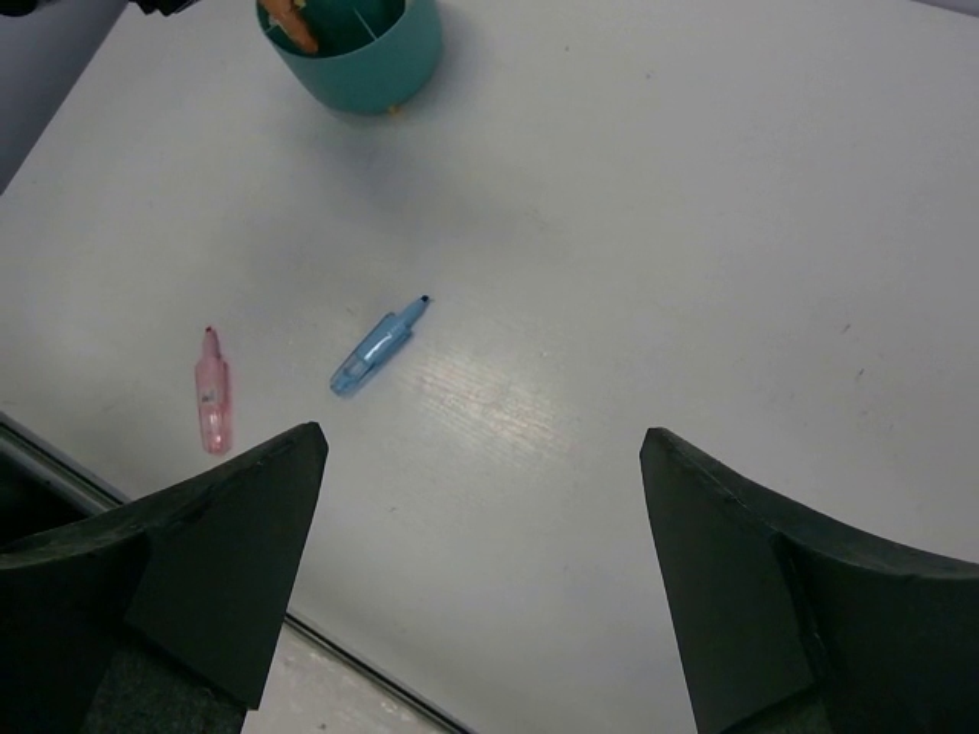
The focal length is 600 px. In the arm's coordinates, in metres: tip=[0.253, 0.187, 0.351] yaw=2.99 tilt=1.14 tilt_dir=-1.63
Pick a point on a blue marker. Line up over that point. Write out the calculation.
Blue marker: pixel (392, 332)
Spot straight below the gripper: (576, 496)
Error right in the picture ≈ -0.152 m
Error up in the picture ≈ 0.136 m
Picture right, in the arm's axes = (cos(yaw), sin(yaw)) = (cos(2.99), sin(2.99)) = (-0.989, 0.151)
Picture up, in the arm's axes = (-sin(yaw), cos(yaw)) = (-0.151, -0.989)
Move = error right * picture right + error up * picture up = -0.152 * (-0.989, 0.151) + 0.136 * (-0.151, -0.989) = (0.130, -0.157) m
Goal = tip + move = (0.253, 0.187) + (0.130, -0.157) = (0.383, 0.030) m
Length of the move = sqrt(0.130^2 + (-0.157)^2) = 0.204 m
Lined up before the move (within 0.02 m)? 0.204 >= 0.02, so no
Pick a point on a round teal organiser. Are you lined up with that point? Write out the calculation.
Round teal organiser: pixel (378, 52)
Spot straight below the gripper: (576, 496)
Error right in the picture ≈ -0.147 m
Error up in the picture ≈ 0.353 m
Picture right, in the arm's axes = (cos(yaw), sin(yaw)) = (cos(2.99), sin(2.99)) = (-0.989, 0.151)
Picture up, in the arm's axes = (-sin(yaw), cos(yaw)) = (-0.151, -0.989)
Move = error right * picture right + error up * picture up = -0.147 * (-0.989, 0.151) + 0.353 * (-0.151, -0.989) = (0.092, -0.371) m
Goal = tip + move = (0.253, 0.187) + (0.092, -0.371) = (0.345, -0.184) m
Length of the move = sqrt(0.092^2 + (-0.371)^2) = 0.382 m
Lined up (within 0.02 m)? 0.382 >= 0.02, so no
